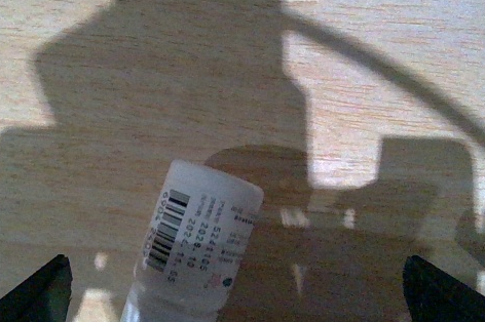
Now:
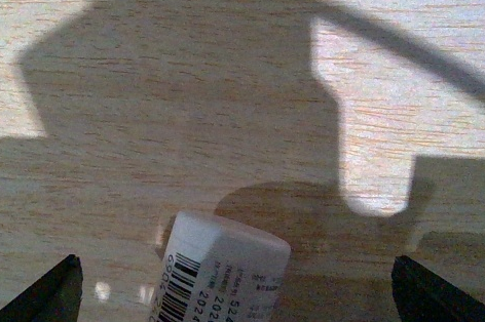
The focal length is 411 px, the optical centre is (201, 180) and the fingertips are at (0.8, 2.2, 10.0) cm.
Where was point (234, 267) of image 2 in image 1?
[217, 199]
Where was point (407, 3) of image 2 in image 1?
[367, 2]
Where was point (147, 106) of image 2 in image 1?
[147, 77]
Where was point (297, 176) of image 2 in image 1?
[272, 141]
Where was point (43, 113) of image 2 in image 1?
[57, 80]
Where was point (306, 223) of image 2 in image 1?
[279, 179]
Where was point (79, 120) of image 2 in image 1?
[89, 87]
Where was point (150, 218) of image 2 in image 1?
[147, 173]
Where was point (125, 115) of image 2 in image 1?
[129, 84]
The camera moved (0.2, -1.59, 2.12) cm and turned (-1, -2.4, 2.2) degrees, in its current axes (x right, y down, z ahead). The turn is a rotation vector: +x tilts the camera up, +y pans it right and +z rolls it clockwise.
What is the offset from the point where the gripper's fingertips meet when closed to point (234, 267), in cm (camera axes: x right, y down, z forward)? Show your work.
Match in image 1: (217, 199)
Lens distortion: small
Without the rotation = (217, 199) rotated by (1, 2.4, -2.2) degrees = (235, 191)
Parallax in y = 191 − 267 = -76 px
Pixels from centre = 191 − 180 = 11 px
Depth = (focal length × move down − pixels from centre × move ahead) / parallax = (411 × (-1.59) − 11 × 2.12) / (-76) = (-653.49 − 23.32) / (-76) = -676.81 / (-76) = 8.9 cm
Right of the camera = (x − centre x) × depth / focal length = (234 − 201) × 8.9 / 411 = 0.7 cm
Down from the camera = (y − centre y) × depth / focal length = (267 − 180) × 8.9 / 411 = 1.9 cm
Offset = (right, down, depth) − fingertips = (0.7, 1.9, 8.9) − (0.8, 2.2, 10.0) = (-0.1, -0.3, -1.1) cm
Between the fingers? yes
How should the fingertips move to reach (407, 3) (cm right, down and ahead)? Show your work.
Match in image 1: (367, 2)
Lens distortion: small
Without the rotation = (367, 2) rotated by (1, 2.4, -2.2) degrees = (381, -17)
Parallax in x = 381 − 407 = -26 px
Pixels from centre = 381 − 201 = 180 px
Depth = (focal length × move right − pixels from centre × move ahead) / parallax = (411 × 0.2 − 180 × 2.12) / (-26) = (82.2 − 381.6) / (-26) = -299.4 / (-26) = 11.5 cm
Right of the camera = (x − centre x) × depth / focal length = (407 − 201) × 11.5 / 411 = 5.8 cm
Down from the camera = (y − centre y) × depth / focal length = (3 − 180) × 11.5 / 411 = -5.0 cm
Offset = (right, down, depth) − fingertips = (5.8, -5.0, 11.5) − (0.8, 2.2, 10.0) = (5.0, -7.2, 1.5) cm
Between the fingers? no
